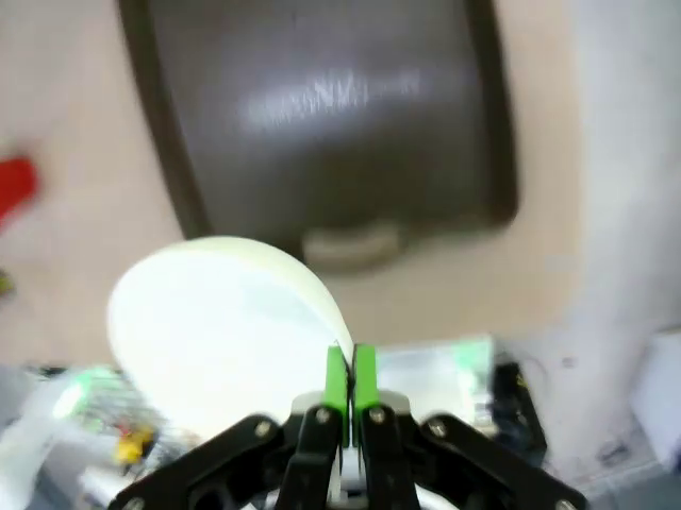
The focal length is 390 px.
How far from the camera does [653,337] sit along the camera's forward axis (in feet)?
4.607

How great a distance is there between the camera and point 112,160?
32.3 cm

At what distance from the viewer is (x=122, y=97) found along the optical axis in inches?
11.51

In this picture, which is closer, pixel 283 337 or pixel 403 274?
pixel 283 337

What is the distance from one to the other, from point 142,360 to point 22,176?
1.044 feet

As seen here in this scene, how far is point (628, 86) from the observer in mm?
819

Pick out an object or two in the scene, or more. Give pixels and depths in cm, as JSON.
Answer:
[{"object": "white bowl", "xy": [213, 320], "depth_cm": 16.8}]

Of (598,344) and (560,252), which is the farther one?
(598,344)

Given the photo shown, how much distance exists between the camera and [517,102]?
270mm

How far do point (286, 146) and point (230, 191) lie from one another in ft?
0.219

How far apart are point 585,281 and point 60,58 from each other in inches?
63.34

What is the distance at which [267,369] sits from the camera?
177 mm

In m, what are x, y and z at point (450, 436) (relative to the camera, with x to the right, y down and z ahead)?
(0.027, 0.045, 0.091)

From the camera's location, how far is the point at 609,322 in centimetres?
138.2

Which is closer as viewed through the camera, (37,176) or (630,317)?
(37,176)

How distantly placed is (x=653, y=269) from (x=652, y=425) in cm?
95.7

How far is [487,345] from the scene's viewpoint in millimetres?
566

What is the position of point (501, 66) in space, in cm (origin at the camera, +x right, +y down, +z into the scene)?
(11.7, -14.8, 24.7)
